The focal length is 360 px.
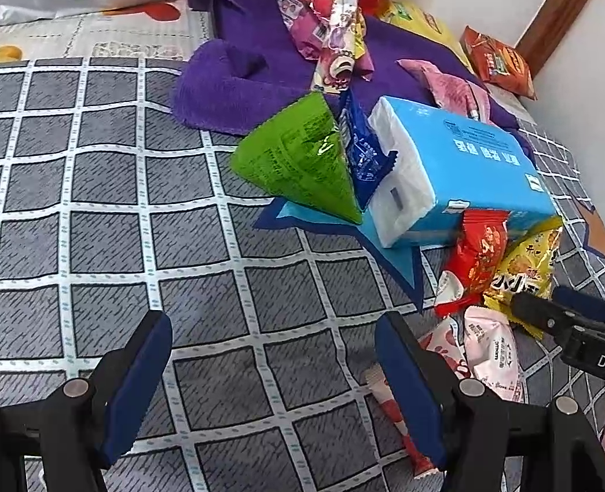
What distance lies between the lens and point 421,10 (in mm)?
440

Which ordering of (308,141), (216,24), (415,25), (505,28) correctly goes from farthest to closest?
1. (505,28)
2. (415,25)
3. (216,24)
4. (308,141)

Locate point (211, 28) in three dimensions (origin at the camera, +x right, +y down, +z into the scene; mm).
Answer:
(-76, -188, 259)

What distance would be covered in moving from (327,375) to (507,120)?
0.348 m

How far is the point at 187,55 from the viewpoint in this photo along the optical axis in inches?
10.03

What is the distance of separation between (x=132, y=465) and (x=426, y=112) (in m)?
0.252

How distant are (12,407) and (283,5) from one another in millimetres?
333

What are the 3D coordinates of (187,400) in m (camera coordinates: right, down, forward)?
(-0.047, 0.065, 0.133)

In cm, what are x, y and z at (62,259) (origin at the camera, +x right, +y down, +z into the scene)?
(-11.2, 0.8, 14.0)

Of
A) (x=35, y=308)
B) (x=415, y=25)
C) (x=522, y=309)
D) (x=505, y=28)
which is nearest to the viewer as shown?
(x=35, y=308)

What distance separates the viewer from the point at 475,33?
1.689ft

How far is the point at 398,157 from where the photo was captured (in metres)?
0.203

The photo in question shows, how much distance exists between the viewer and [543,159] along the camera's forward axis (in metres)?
0.422

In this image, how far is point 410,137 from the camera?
0.194 metres

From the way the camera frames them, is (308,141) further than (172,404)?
Yes

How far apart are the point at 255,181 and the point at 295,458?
146 mm

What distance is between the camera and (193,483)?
0.374ft

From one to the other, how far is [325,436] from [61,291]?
0.444ft

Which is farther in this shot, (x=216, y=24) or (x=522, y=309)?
(x=216, y=24)

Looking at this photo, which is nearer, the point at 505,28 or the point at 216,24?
the point at 216,24

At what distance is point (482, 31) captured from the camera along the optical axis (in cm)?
54.7

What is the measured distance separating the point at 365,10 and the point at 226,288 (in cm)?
38.4

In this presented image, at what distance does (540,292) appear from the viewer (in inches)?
8.34
